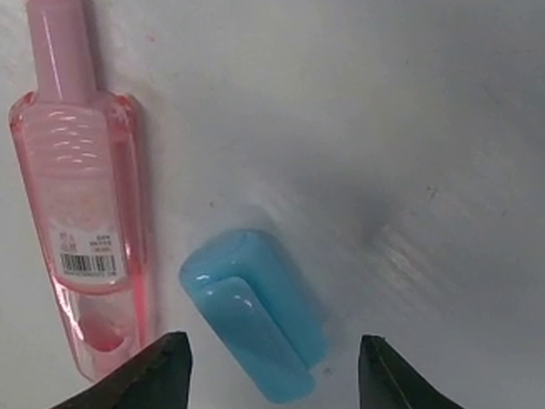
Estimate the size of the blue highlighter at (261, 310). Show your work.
True span: about 4.6 cm
Endpoints: (212, 238), (314, 387)
Span in the image = sqrt((314 - 212)^2 + (387 - 238)^2) = 181 px
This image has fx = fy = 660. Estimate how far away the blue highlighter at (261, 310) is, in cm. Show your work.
Distance from the camera = focal length * true span / span in the image = 660 * 4.6 / 181 = 16.8 cm
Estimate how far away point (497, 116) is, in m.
0.141
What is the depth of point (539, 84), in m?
0.136
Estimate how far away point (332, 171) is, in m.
0.151
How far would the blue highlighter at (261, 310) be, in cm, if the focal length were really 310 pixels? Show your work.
Distance from the camera = focal length * true span / span in the image = 310 * 4.6 / 181 = 7.9 cm
